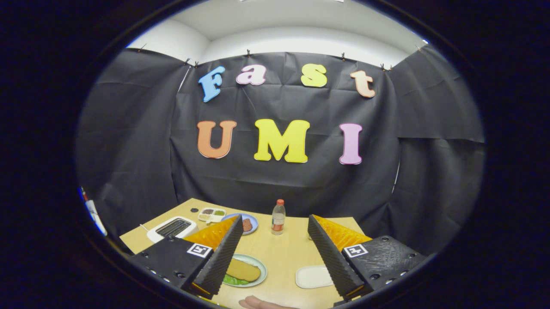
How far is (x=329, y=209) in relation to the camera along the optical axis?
90.6 cm

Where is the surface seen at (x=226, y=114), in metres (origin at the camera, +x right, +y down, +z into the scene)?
(-0.391, -0.366, 0.935)

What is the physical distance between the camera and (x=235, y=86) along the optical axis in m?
0.901

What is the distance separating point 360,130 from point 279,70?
79.4 centimetres

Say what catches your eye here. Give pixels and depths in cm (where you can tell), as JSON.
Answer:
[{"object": "blue plate", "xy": [252, 221], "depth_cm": 68.3}, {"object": "light wooden worktop", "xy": [279, 253], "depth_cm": 44.4}, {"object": "pale green plate", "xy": [258, 262]}, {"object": "small divided dish", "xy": [212, 213], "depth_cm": 69.8}, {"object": "white toaster", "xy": [172, 228]}, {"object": "clear bottle", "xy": [279, 218]}]

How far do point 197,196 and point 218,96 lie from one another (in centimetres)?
94.9

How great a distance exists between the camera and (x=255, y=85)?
88.5 cm

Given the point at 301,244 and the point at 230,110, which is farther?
the point at 230,110

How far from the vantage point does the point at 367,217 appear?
2.785 ft

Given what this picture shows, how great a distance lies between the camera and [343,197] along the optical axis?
2.911 ft

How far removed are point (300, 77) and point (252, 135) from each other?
0.610 meters

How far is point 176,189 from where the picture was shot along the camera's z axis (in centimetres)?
92.0

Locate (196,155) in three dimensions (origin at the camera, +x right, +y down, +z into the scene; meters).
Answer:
(-0.636, -0.022, 0.932)

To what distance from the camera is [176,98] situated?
0.850m

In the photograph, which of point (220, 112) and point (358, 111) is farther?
point (220, 112)

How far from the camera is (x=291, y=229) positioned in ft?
2.138

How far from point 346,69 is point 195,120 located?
1.312 meters
